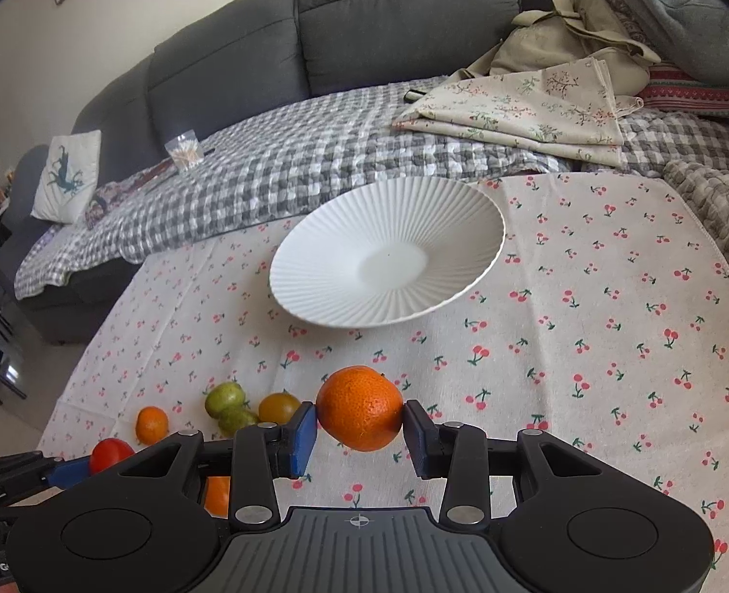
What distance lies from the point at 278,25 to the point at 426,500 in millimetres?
1093

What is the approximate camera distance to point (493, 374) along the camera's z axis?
23.4 centimetres

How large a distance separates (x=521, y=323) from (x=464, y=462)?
0.209 meters

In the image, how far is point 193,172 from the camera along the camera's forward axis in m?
0.625

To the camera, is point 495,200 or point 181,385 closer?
point 181,385

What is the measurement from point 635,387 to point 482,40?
2.596 ft

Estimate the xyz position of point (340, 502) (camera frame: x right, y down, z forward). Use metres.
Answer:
(-0.015, 0.127, 0.198)

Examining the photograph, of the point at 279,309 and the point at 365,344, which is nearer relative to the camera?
the point at 365,344

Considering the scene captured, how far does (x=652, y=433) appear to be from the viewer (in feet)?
0.521

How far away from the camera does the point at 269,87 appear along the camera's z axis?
852 mm

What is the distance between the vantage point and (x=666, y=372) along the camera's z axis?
0.590 feet

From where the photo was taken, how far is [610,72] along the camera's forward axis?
1.193 feet

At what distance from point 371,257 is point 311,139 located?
0.277 meters

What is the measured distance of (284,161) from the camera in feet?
1.628

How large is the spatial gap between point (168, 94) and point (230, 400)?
115.2cm

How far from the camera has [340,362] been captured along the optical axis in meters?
0.283

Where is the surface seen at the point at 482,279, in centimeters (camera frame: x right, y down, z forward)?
(10.2, -1.6, 30.1)

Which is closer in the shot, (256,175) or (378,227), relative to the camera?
(378,227)

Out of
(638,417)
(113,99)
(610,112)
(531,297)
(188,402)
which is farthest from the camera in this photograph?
(113,99)

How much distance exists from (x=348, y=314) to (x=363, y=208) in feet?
0.514

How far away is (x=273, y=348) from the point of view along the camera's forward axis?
12.34 inches

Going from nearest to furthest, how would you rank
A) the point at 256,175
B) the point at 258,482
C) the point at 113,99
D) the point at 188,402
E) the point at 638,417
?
the point at 258,482 < the point at 638,417 < the point at 188,402 < the point at 256,175 < the point at 113,99

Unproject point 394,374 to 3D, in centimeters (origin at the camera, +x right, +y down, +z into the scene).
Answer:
(2.2, 5.7, 26.1)
